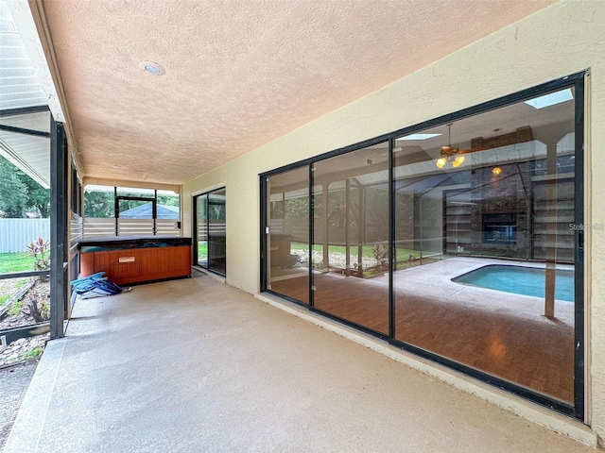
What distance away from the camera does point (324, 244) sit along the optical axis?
14.4 ft

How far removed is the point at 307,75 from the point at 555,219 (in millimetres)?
3231

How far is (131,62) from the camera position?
206cm

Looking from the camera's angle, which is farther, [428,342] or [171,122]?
[171,122]

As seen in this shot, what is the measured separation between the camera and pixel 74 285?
4.39 m

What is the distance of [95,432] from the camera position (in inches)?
58.9

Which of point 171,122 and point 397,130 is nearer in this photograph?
point 397,130

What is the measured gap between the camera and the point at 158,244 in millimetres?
5484

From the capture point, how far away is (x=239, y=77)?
2283mm

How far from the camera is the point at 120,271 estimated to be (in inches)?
196

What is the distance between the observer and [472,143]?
408cm

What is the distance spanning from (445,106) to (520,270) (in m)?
4.26

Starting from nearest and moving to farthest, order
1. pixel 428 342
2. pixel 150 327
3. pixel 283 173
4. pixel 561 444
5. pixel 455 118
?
pixel 561 444 < pixel 455 118 < pixel 428 342 < pixel 150 327 < pixel 283 173

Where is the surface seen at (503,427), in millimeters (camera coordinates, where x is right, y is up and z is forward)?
(1245, -1251, 1545)

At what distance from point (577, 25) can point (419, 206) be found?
15.6 ft

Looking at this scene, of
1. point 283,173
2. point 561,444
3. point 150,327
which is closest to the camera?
point 561,444

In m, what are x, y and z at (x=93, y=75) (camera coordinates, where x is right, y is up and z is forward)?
(-1.87, 1.36, 2.23)

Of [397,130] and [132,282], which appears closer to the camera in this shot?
[397,130]

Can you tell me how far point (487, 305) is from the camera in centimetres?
369

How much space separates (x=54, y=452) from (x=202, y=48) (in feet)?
8.85

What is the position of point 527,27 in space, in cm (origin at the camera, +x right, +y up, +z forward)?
(147, 131, 164)

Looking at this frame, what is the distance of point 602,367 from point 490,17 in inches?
87.8

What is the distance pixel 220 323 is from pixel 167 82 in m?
2.74
